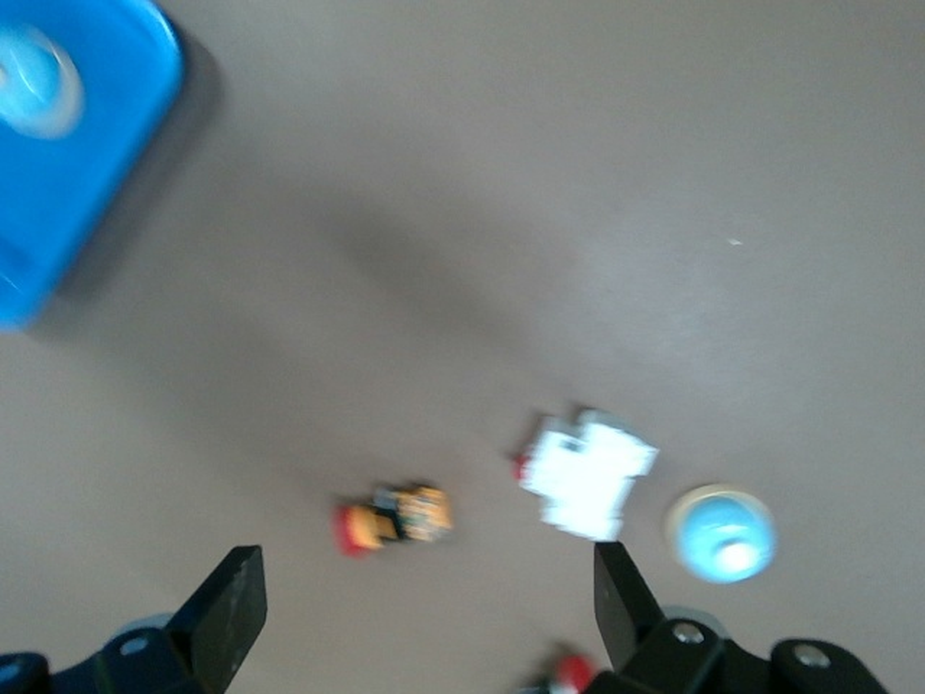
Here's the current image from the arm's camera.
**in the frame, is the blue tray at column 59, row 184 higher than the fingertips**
Yes.

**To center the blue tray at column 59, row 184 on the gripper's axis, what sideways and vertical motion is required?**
Shift 11.4 inches left and 6.0 inches up.

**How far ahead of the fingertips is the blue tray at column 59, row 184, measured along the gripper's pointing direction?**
I'd say 10.6 inches.

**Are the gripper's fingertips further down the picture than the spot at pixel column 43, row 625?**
No.

